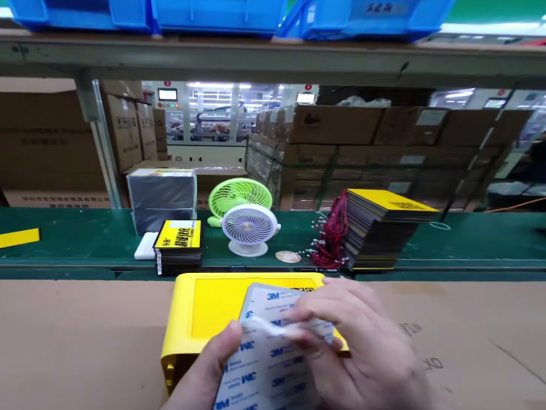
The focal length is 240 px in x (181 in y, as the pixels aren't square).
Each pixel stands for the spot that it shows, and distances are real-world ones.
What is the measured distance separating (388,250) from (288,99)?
3425 mm

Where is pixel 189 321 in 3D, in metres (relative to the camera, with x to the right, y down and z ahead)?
(-0.098, 0.184, 0.265)

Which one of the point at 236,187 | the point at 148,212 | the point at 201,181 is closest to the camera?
the point at 148,212

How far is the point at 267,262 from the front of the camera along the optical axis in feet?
2.184

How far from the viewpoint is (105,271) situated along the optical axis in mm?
531

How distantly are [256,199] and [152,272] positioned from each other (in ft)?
1.466

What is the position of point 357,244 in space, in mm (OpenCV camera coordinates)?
(203, 131, 662)

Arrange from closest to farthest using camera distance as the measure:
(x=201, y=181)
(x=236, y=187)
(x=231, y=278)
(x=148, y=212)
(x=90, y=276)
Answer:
(x=231, y=278) → (x=90, y=276) → (x=148, y=212) → (x=236, y=187) → (x=201, y=181)

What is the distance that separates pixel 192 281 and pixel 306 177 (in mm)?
896

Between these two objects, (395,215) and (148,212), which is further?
(148,212)

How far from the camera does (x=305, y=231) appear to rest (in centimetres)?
90.4

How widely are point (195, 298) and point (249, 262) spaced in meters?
0.361

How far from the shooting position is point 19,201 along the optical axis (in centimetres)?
88.2

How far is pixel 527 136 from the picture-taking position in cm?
682.6

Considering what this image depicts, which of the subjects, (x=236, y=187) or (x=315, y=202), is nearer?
(x=236, y=187)

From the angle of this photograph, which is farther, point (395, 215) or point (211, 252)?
point (211, 252)

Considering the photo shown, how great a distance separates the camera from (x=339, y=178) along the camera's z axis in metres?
1.175

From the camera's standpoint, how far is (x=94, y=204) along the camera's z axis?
0.968 m

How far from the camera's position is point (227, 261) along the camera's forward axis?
2.106 ft

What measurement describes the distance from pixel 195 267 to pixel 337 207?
430mm

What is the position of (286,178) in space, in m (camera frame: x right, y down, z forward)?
(0.054, -0.162, 1.131)

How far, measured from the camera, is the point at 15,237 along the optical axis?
0.602 metres

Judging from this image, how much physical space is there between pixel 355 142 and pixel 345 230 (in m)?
0.609
